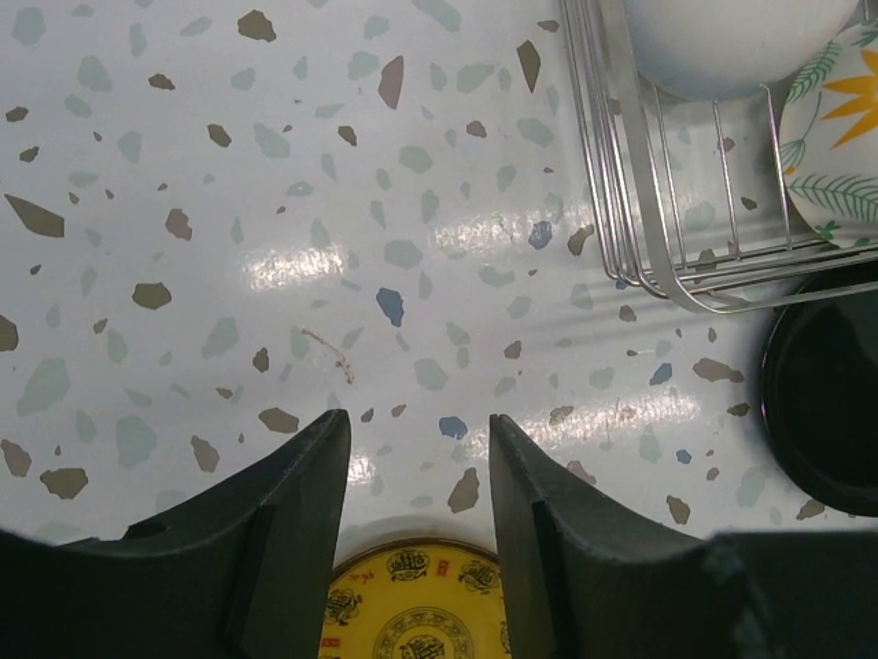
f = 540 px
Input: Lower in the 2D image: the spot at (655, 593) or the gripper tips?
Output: The spot at (655, 593).
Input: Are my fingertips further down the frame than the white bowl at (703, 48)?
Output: Yes.
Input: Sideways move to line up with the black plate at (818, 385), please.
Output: Right 22.0 cm.
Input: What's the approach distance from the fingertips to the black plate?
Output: 9.7 cm.
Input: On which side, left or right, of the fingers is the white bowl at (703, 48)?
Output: Right.
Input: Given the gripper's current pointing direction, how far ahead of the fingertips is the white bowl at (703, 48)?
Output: 16.1 cm.
